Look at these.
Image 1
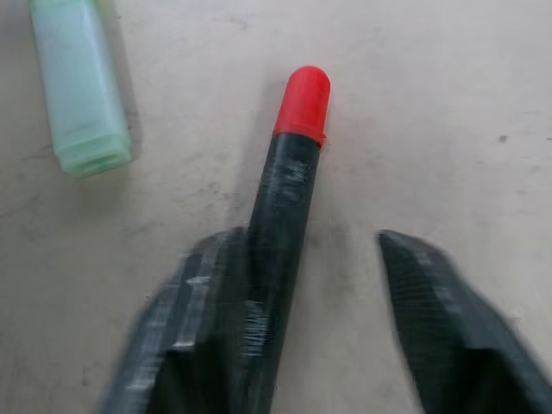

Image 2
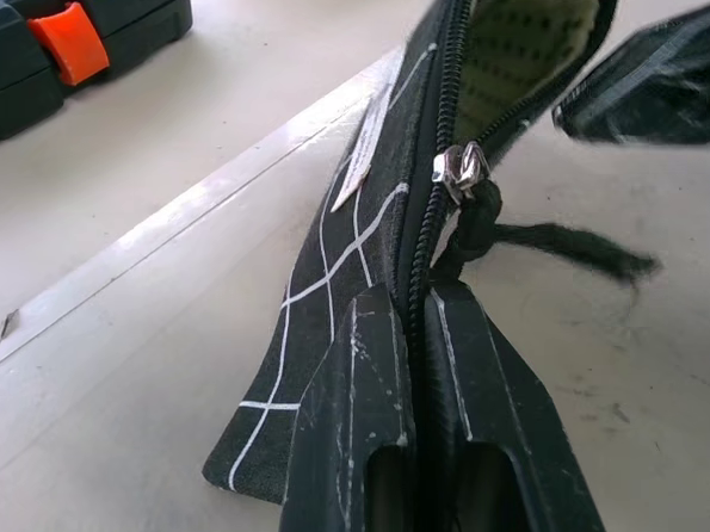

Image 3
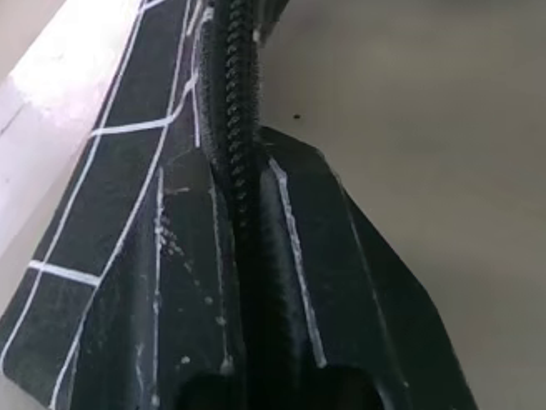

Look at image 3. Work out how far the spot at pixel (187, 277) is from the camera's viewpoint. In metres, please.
0.063 m
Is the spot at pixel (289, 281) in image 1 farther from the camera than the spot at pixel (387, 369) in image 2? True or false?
True
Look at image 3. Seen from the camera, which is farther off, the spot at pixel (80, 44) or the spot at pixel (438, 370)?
The spot at pixel (80, 44)
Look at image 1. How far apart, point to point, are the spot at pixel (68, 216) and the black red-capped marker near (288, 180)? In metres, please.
0.073 m
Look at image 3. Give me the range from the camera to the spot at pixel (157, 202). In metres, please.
0.070 m
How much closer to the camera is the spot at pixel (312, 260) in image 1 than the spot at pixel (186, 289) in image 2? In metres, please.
0.093 m
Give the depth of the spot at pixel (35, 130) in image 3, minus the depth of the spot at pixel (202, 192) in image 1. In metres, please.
0.098 m
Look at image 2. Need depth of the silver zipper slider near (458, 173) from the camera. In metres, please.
0.086 m
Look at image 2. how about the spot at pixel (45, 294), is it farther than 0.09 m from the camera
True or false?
True
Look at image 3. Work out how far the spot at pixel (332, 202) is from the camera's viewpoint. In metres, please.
0.072 m
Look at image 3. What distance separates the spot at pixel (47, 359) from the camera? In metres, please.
0.151 m
